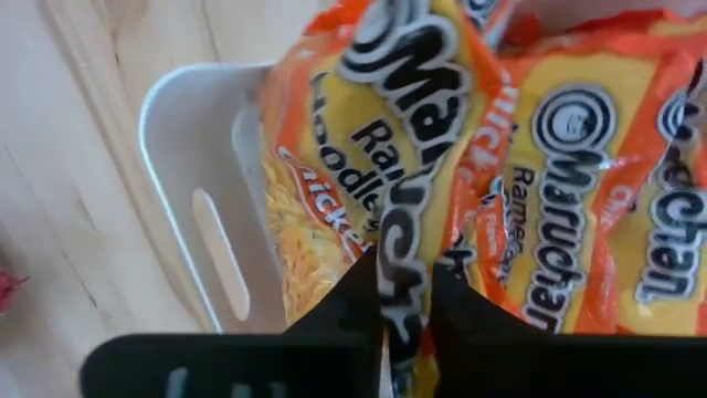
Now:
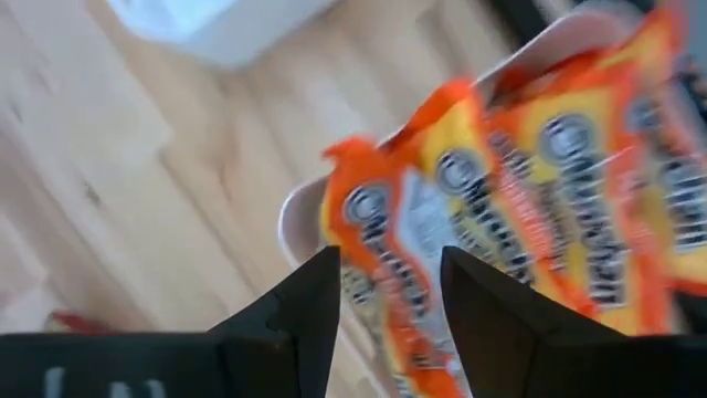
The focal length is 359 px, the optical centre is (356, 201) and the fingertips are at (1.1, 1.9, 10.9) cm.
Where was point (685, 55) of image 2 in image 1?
out of view
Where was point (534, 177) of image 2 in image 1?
[513, 155]
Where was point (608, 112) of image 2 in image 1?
[642, 98]
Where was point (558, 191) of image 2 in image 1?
[533, 184]
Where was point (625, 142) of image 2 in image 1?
[642, 147]
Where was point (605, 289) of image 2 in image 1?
[539, 317]
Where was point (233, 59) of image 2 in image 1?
out of view
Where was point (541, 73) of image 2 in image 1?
[562, 31]
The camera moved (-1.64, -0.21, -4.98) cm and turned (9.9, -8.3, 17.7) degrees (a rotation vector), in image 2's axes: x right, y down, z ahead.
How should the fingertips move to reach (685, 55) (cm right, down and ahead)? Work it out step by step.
Same point in image 1: out of view, so can't triangulate
Depth ≈ 15.3 cm
Right of the camera ≈ 14.2 cm
Down from the camera ≈ -6.3 cm
From the fingertips = (right, down, depth) - fingertips = (14.2, -6.3, 15.3) - (1.1, 1.9, 10.9) = (13.1, -8.2, 4.4) cm
Between the fingers? no
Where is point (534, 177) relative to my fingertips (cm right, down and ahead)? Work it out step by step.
Same point in image 1: (513, 155)
Lens distortion: small
With the camera's turn undone = (513, 155) rotated by (-9.9, 8.3, -17.7) degrees = (561, 159)
Parallax in x = 561 - 534 = 27 px
Pixels from centre = 561 - 356 = 205 px
Depth = (focal length * move right - pixels from centre * move ahead) / parallax = (359 * (-1.64) - 205 * (-4.98)) / 27 = (-588.76 - (-1020.9)) / 27 = 432.14 / 27 = 16.0 cm
Right of the camera = (x - centre x) * depth / focal length = (534 - 356) * 16.0 / 359 = 7.9 cm
Down from the camera = (y - centre y) * depth / focal length = (177 - 201) * 16.0 / 359 = -1.1 cm
From the fingertips = (right, down, depth) - fingertips = (7.9, -1.1, 16.0) - (1.1, 1.9, 10.9) = (6.8, -3.0, 5.1) cm
Between the fingers? no
